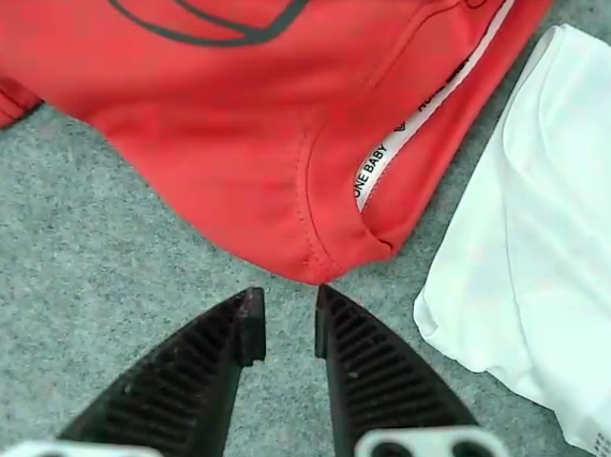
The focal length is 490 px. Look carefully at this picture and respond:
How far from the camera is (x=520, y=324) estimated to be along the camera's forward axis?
0.214m

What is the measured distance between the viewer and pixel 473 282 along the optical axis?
0.688ft

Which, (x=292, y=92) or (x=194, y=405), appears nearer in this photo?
(x=194, y=405)

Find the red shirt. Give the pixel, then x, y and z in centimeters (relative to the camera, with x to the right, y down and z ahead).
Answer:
(222, 131), at (-3.0, -3.5, 17.5)

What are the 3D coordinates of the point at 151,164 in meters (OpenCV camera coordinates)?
(-0.058, -0.024, 0.181)

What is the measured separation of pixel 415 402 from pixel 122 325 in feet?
0.522

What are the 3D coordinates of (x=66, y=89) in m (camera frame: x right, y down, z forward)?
(-0.081, -0.047, 0.162)

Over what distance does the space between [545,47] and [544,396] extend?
14.7 cm

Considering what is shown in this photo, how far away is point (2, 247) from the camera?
0.679 ft

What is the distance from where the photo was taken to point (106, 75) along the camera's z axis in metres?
0.154

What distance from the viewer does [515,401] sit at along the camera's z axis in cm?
21.9

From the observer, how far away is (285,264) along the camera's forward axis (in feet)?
0.614

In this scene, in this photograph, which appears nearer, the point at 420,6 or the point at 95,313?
the point at 420,6

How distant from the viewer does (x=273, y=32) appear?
0.139 m

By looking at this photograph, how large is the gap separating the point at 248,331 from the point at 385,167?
96 millimetres

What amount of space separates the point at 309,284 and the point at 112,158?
9.8 centimetres

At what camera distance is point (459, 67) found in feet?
0.574

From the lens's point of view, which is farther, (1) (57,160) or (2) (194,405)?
(1) (57,160)
